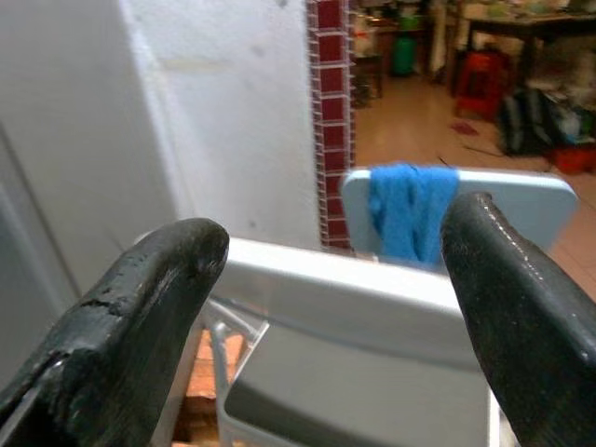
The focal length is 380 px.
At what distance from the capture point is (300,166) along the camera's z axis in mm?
752

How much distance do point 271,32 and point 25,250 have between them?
1.612 ft

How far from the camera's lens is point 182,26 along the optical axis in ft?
2.16

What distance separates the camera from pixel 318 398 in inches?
21.43

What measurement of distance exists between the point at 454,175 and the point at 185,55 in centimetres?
51.4

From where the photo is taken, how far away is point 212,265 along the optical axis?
0.306ft

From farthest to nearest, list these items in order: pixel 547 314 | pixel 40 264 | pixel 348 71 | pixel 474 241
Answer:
1. pixel 348 71
2. pixel 40 264
3. pixel 474 241
4. pixel 547 314

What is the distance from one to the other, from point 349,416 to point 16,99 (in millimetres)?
560

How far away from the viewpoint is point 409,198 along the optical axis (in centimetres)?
60.9

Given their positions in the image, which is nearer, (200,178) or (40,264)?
(40,264)

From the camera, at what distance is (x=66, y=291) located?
0.45 metres

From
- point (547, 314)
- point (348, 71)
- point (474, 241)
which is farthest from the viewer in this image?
point (348, 71)

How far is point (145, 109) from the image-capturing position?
730 millimetres

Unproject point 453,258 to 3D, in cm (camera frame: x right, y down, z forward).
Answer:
(3.9, 1.0, 9.3)

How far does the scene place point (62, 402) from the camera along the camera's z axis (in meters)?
0.06

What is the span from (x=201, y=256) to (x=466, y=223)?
0.205 feet

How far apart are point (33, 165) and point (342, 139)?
0.48m

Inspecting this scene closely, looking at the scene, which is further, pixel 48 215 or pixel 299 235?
pixel 299 235

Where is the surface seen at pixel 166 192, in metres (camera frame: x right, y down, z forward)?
(-0.278, -0.053, 0.799)

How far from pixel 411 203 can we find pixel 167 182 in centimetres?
50.3

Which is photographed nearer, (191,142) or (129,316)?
(129,316)

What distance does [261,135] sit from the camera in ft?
2.41

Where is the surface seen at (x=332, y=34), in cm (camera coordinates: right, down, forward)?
(5.9, -29.6, 61.0)
